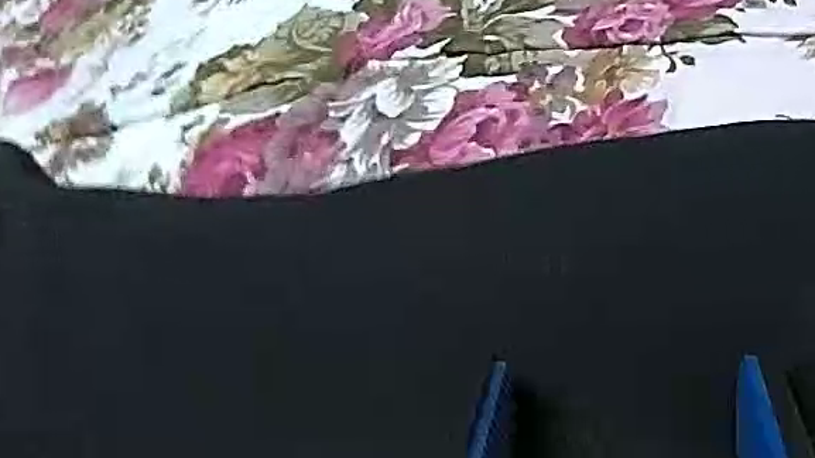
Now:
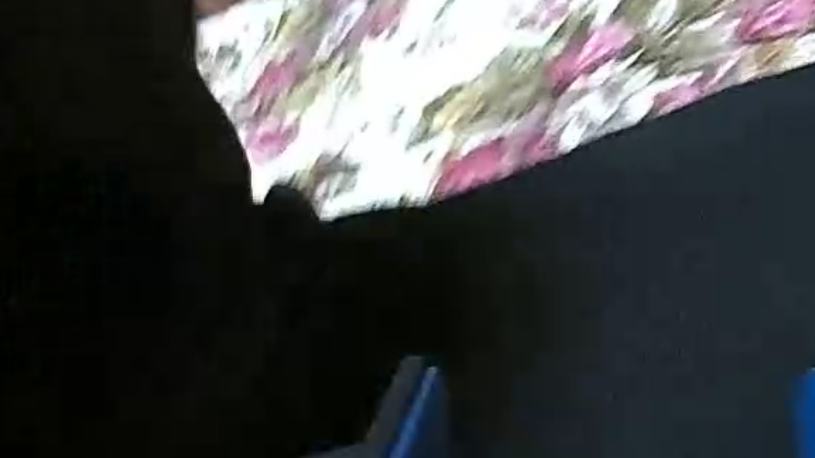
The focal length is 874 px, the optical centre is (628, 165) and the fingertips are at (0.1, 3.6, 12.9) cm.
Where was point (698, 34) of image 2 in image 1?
[526, 26]
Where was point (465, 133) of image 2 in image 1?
[234, 106]
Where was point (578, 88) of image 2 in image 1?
[373, 70]
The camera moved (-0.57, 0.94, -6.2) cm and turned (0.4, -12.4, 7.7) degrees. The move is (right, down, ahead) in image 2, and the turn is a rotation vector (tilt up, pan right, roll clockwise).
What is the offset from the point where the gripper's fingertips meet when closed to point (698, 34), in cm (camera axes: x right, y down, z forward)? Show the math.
Match in image 1: (526, 26)
Lens distortion: small
Without the rotation = (526, 26) rotated by (-0.4, 12.4, -7.7) degrees = (698, 35)
Shift in y = 35 - 34 = 1 px, too small to triangulate
Depth ≈ 34.4 cm
Right of the camera = (x - centre x) · depth / focal length = (698 - 628) · 34.4 / 874 = 2.8 cm
Down from the camera = (y - centre y) · depth / focal length = (34 - 165) · 34.4 / 874 = -5.2 cm
From the fingertips = (right, down, depth) - fingertips = (2.8, -5.2, 34.4) - (0.1, 3.6, 12.9) = (2.7, -8.8, 21.5) cm
Between the fingers? no
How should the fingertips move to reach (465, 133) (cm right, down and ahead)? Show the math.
Match in image 1: (234, 106)
Lens distortion: too large to triangulate
Depth ≈ 37.9 cm
Right of the camera = (x - centre x) · depth / focal length = (465 - 628) · 37.9 / 874 = -7.1 cm
Down from the camera = (y - centre y) · depth / focal length = (133 - 165) · 37.9 / 874 = -1.4 cm
From the fingertips = (right, down, depth) - fingertips = (-7.1, -1.4, 37.9) - (0.1, 3.6, 12.9) = (-7.2, -5.0, 25.0) cm
Between the fingers? no
